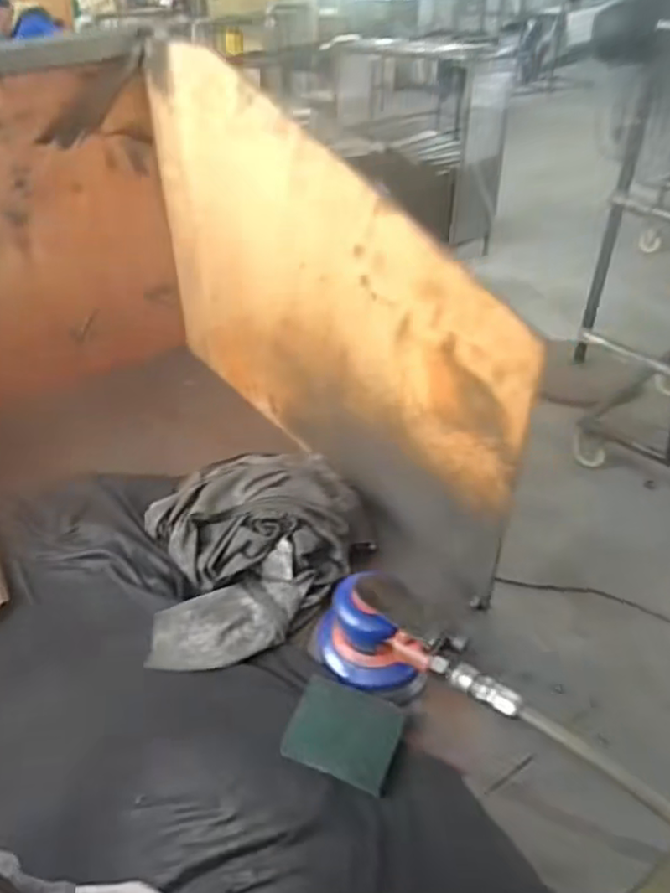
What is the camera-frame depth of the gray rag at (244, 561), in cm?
69.4
